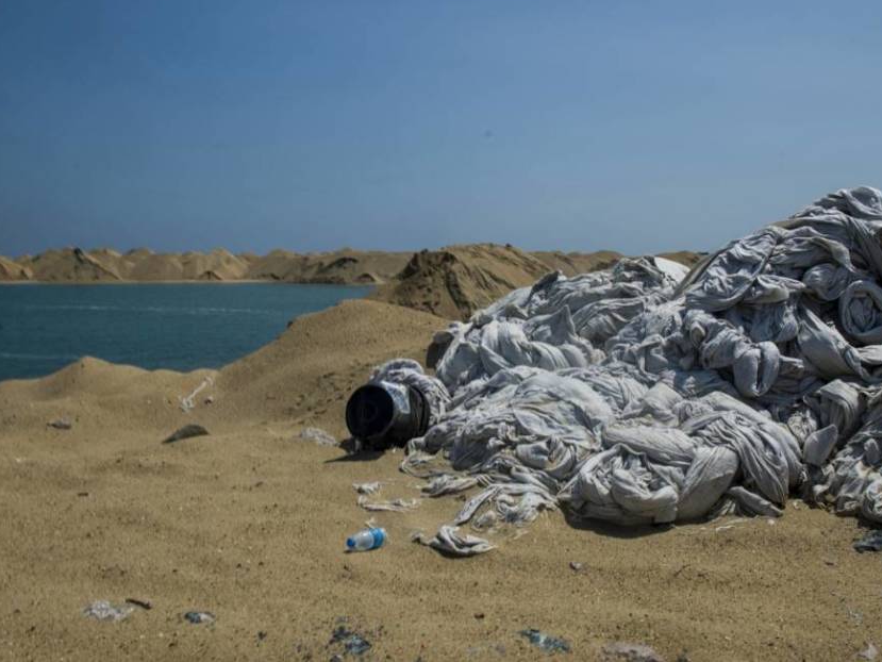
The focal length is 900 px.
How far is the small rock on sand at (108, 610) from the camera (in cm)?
431.2
